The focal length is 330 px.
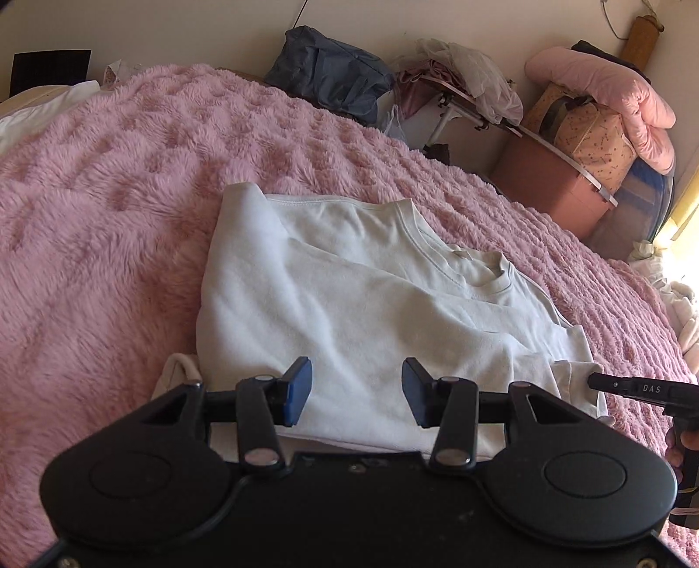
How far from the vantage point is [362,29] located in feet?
3.88

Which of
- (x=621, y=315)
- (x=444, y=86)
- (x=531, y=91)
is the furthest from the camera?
(x=531, y=91)

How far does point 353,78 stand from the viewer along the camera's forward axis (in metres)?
1.17

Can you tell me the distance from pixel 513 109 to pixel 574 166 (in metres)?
0.36

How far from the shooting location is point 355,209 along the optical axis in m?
0.37

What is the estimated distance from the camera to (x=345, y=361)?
0.21 meters

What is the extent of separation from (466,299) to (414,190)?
0.748 ft

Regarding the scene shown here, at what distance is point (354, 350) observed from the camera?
0.22 meters

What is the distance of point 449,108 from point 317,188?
1246 mm

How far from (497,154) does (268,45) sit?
132.9 cm

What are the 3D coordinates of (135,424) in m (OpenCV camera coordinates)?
(-0.055, 0.034, 0.061)

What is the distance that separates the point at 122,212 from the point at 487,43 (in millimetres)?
1762

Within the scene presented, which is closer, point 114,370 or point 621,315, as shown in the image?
point 114,370

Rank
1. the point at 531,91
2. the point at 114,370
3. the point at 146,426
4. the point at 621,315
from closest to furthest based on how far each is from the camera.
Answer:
the point at 146,426 < the point at 114,370 < the point at 621,315 < the point at 531,91

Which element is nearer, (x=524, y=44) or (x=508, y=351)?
(x=508, y=351)

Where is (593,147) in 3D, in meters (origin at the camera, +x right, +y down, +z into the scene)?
(1.010, -0.591, 1.039)

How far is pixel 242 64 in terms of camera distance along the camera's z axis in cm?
121.5

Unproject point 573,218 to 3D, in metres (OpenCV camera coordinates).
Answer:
(1.008, -0.312, 1.273)

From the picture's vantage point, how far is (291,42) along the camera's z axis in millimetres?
1046

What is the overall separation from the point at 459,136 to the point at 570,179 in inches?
24.76

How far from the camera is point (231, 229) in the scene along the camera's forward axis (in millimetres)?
233

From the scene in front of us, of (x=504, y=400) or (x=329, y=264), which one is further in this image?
(x=329, y=264)

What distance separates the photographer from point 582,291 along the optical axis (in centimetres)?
58.4
